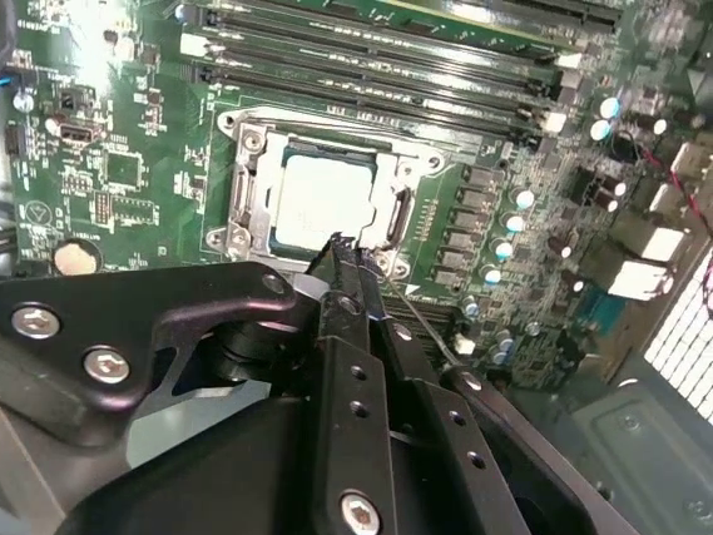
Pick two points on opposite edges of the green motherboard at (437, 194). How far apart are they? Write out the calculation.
Physical size ≈ 30.1 cm
Edge pixels: (15, 194), (676, 194)
Size in pixels = 676 - 15 = 661 px
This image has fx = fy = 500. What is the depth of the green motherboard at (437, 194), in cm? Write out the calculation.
Depth = focal length × physical size / size in pixels = 500 × 30.1 / 661 = 22.8 cm
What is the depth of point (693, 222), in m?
0.217
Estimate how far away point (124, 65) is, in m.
0.205
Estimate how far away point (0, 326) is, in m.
0.066
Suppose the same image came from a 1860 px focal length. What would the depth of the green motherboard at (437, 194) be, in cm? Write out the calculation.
Depth = focal length × physical size / size in pixels = 1860 × 30.1 / 661 = 84.7 cm
